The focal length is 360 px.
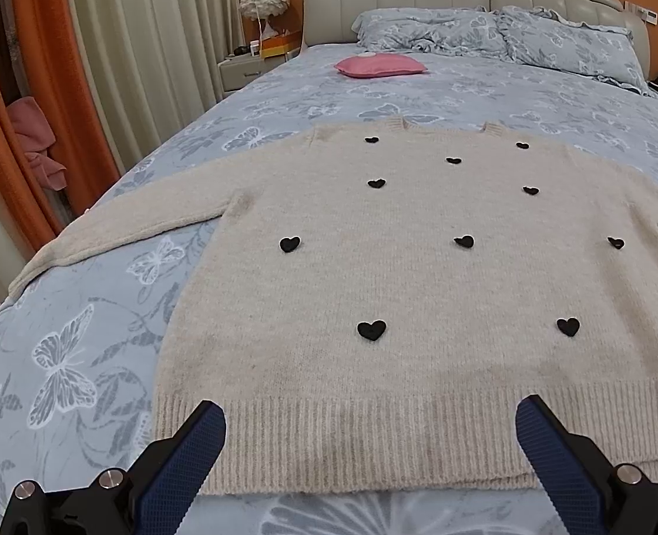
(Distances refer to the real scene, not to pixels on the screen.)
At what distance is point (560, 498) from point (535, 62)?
148.3 centimetres

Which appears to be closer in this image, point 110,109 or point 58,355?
point 58,355

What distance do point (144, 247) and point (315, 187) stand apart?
21.5 centimetres

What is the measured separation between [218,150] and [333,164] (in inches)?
9.16

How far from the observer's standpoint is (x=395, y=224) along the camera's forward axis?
35.6cm

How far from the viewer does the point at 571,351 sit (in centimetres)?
21.3

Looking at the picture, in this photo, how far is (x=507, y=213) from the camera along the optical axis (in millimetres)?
354

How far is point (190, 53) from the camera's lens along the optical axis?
148.8cm

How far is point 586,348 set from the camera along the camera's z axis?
211 mm

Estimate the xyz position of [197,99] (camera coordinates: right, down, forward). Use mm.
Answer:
(-672, -843, 1602)

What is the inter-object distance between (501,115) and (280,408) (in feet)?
2.165

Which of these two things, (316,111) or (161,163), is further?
(316,111)

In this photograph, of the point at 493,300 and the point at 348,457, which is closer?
the point at 348,457

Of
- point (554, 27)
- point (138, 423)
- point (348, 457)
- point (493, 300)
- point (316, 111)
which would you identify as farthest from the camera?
point (554, 27)

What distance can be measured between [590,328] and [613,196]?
0.273m

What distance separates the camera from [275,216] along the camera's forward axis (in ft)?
1.273

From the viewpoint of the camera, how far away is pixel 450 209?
0.368 metres

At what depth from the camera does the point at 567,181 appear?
1.310ft

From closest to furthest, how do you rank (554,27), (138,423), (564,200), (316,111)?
(138,423), (564,200), (316,111), (554,27)

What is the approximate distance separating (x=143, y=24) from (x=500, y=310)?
1.638 metres

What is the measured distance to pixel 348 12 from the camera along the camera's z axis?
4.701ft

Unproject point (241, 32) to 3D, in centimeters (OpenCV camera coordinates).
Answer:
(-57.8, -145.5, 186.4)

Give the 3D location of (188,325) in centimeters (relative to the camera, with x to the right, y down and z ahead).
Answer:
(-11.8, 4.7, 28.4)
